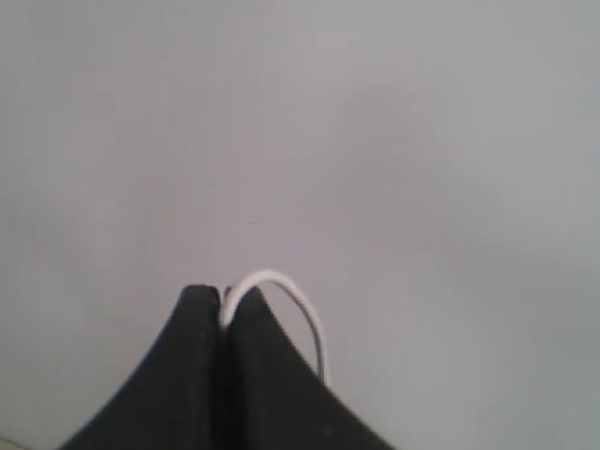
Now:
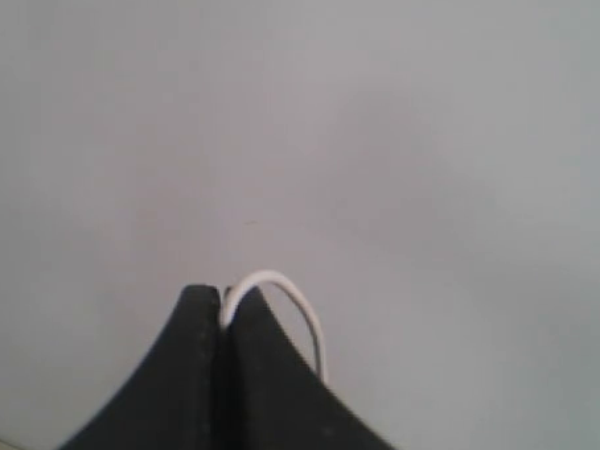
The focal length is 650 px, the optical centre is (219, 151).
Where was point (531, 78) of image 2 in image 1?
[531, 76]
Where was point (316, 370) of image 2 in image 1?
[317, 370]
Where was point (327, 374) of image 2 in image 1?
[328, 373]
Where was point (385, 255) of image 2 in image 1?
[385, 254]
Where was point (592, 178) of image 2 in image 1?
[592, 176]
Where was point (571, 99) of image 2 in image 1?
[571, 97]
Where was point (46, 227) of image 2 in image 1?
[47, 227]
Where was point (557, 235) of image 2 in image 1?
[557, 233]
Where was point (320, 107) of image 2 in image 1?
[319, 106]
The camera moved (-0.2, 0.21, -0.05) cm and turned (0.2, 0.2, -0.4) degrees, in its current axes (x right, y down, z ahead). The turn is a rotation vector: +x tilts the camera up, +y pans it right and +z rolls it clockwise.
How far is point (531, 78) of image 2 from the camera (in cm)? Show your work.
Match in image 1: (531, 76)
Lens distortion: small
With the camera's turn undone = (531, 76) rotated by (-0.2, -0.2, 0.4) degrees = (529, 81)
Disparity in y = 81 − 78 = 3 px, too small to triangulate
Estimated depth ≈ 46.0 cm
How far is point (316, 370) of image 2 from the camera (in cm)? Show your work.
Match in image 1: (317, 370)
Lens distortion: small
With the camera's turn undone = (317, 370) rotated by (-0.2, -0.2, 0.4) degrees = (313, 373)
Disparity in x = 313 − 316 = -3 px, too small to triangulate
Estimated depth ≈ 60.0 cm
